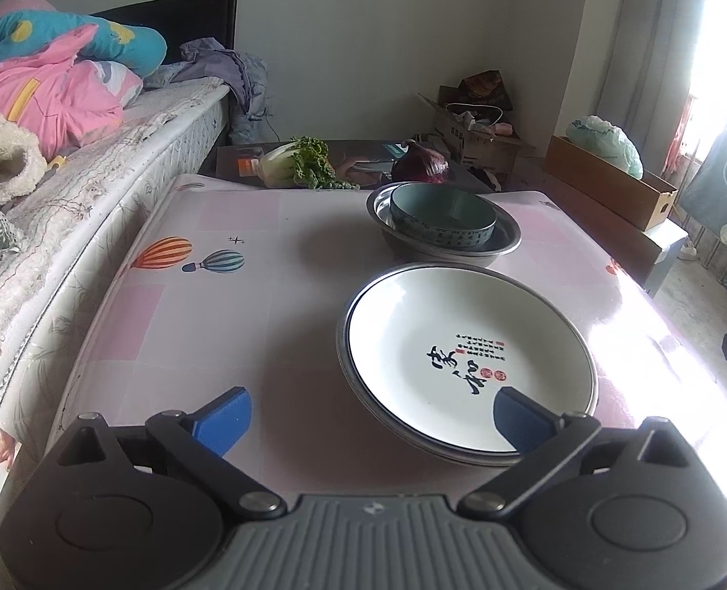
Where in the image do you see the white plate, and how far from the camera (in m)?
(468, 356), 0.283 m

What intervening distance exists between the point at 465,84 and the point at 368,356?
183.4cm

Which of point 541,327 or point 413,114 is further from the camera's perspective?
point 413,114

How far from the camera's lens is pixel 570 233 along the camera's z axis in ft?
1.698

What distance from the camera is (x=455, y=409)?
0.800 feet

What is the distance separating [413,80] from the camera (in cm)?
168.2

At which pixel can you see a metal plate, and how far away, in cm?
(343,334), 25.3 cm

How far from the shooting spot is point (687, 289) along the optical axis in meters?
1.451

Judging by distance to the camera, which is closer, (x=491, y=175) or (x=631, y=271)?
(x=631, y=271)

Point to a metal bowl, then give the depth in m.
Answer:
(506,240), 0.381 m

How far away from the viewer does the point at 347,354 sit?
240 millimetres

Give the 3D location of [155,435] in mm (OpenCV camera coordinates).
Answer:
(-50, 33, 77)

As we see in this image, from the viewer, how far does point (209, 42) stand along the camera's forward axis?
1.306 m

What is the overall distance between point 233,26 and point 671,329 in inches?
74.79

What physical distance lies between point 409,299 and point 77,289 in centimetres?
40.2

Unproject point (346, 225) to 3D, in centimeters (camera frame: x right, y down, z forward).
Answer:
(-2.1, -8.3, 44.9)

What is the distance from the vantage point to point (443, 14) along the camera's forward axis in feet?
4.779

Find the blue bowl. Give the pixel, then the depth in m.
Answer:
(442,214), 0.423 m

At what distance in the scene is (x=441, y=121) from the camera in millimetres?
1752

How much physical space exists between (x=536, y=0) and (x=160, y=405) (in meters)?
1.981

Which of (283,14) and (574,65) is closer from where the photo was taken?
(574,65)
